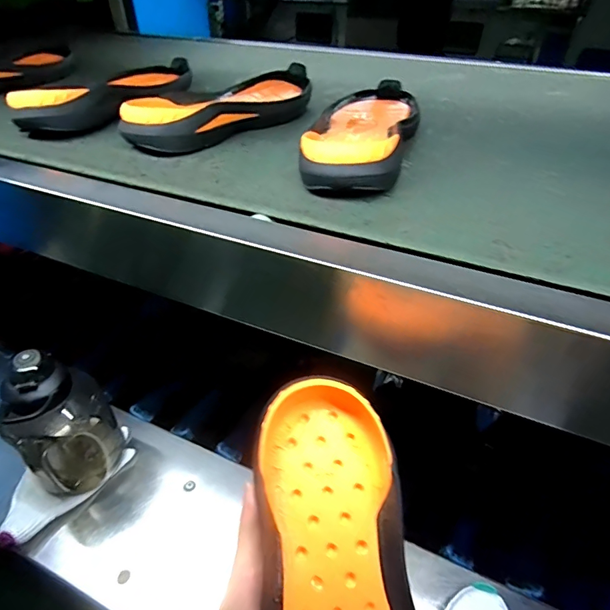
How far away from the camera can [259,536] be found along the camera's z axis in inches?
11.32

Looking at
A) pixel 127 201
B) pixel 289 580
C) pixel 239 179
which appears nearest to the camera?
pixel 289 580

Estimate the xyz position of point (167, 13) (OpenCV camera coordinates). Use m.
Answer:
(-0.383, -0.808, 1.243)

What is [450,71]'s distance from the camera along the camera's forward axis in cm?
80.8

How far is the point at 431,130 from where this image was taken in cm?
57.9

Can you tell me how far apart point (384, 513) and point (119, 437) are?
0.508 metres

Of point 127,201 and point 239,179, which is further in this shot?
point 239,179

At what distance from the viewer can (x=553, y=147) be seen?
540mm

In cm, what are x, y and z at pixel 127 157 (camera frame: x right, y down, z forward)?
(-20.8, -17.1, 51.4)

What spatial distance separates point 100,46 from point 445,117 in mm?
746

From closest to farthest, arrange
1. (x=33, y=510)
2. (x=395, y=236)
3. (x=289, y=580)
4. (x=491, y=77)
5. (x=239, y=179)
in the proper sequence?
1. (x=289, y=580)
2. (x=395, y=236)
3. (x=239, y=179)
4. (x=33, y=510)
5. (x=491, y=77)

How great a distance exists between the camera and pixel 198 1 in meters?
1.288

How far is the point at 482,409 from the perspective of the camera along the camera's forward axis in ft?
2.161

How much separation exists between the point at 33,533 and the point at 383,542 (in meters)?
0.509

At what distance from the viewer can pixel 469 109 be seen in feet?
2.127

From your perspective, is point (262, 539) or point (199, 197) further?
point (199, 197)

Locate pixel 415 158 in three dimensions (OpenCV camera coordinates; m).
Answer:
(0.126, -0.166, 0.506)

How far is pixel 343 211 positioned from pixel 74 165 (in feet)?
1.064

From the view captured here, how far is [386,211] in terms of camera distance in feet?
1.349

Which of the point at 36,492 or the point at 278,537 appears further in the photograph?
the point at 36,492

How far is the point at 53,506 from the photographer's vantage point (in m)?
0.578

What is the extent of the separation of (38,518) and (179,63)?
72.0 cm

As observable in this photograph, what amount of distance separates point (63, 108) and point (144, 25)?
2.804ft
